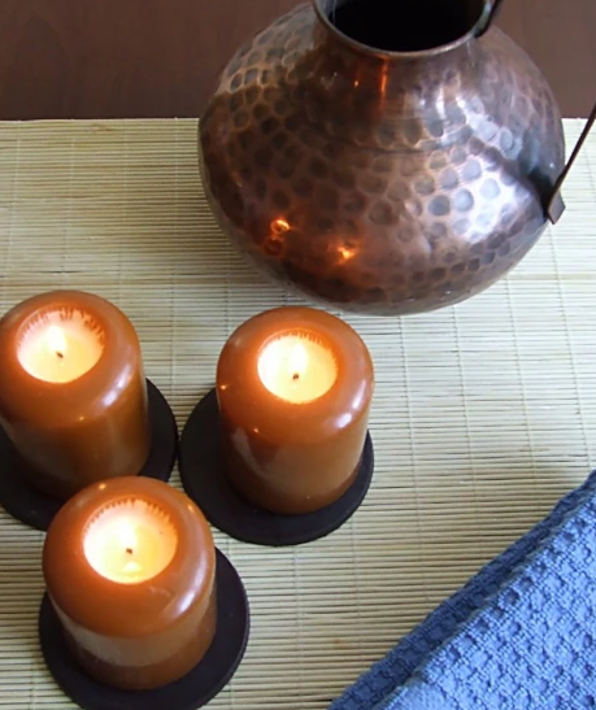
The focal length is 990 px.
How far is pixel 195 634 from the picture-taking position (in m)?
0.42

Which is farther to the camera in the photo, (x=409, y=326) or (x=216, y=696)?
(x=409, y=326)

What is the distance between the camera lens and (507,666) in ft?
1.23

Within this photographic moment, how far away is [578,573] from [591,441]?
5.7 inches

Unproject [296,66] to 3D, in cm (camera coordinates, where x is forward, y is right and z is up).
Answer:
(45, 0, 13)

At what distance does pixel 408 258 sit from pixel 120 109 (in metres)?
0.28

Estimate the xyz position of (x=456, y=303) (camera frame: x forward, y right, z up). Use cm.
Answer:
(51, 8, 3)

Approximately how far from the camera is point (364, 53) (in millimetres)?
412

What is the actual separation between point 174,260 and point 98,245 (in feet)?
0.15

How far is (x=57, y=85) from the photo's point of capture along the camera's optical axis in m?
0.64

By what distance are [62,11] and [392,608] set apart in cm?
46

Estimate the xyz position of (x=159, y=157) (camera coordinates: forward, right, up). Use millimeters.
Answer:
(604, -85, 121)

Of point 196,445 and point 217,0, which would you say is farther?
point 217,0

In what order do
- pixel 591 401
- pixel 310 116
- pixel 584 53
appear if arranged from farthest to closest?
pixel 584 53 > pixel 591 401 > pixel 310 116

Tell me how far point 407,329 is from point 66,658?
0.25 m

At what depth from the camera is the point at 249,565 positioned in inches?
19.0

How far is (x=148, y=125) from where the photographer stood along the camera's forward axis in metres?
0.61

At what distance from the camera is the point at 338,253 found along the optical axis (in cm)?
45

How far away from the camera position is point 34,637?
0.46m

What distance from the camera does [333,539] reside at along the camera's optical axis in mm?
492

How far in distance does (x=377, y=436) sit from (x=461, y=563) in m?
0.08

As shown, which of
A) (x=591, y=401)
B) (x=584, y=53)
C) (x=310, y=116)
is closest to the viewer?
(x=310, y=116)
